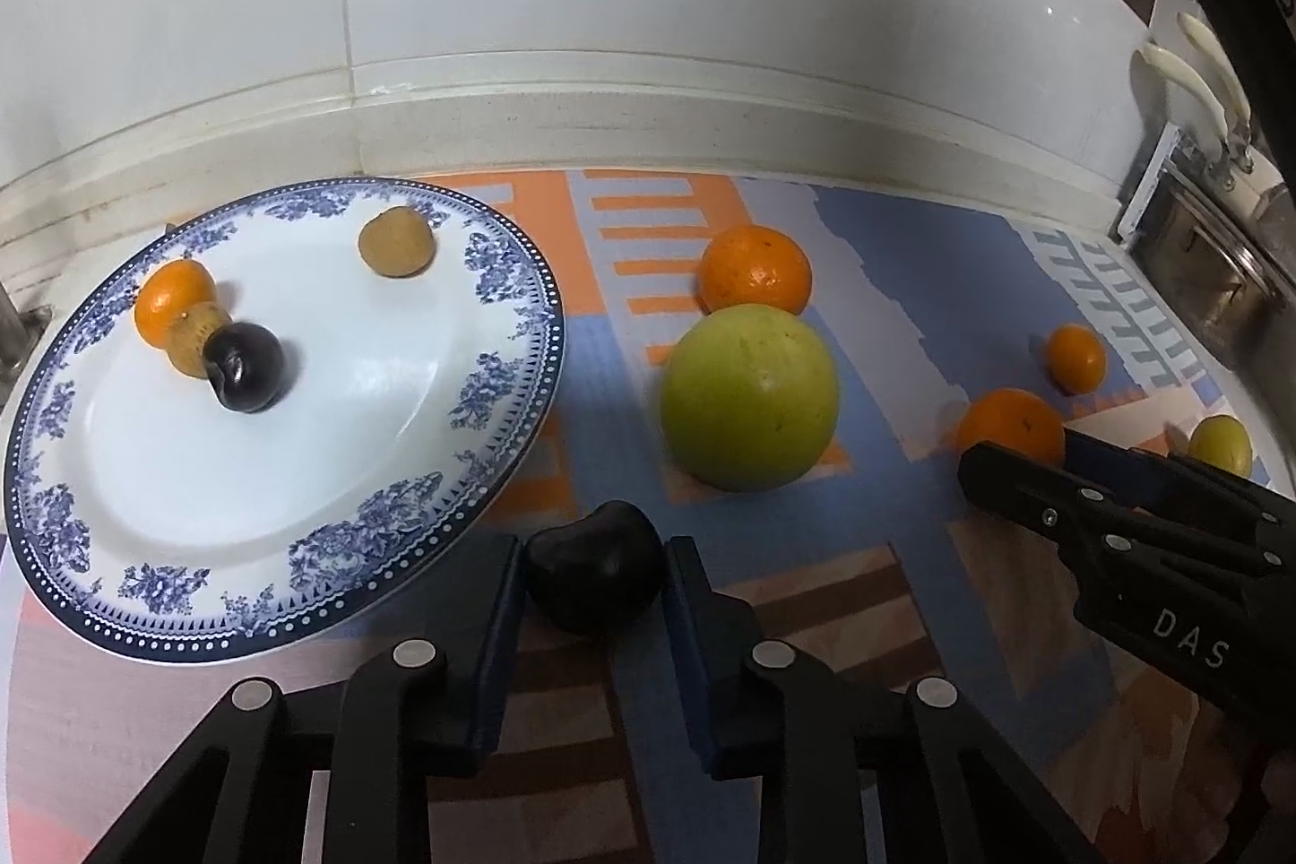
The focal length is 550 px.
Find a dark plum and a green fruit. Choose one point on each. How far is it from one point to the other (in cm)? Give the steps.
Dark plum: at (595, 567), depth ≈ 10.6 cm
Green fruit: at (749, 397), depth ≈ 12.4 cm
Gap in the image plane ≈ 4.9 cm
Depth gap = 12.4 - 10.6 = 1.8 cm
Distance = sqrt(gap in the image plane^2 + depth gap^2) = sqrt(4.9^2 + 1.8^2) = 5.2 cm
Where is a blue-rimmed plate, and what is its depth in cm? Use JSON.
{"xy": [510, 359], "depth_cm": 15.9}
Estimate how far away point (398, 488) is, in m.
0.130
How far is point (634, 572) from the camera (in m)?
0.108
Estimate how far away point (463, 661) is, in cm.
7.6
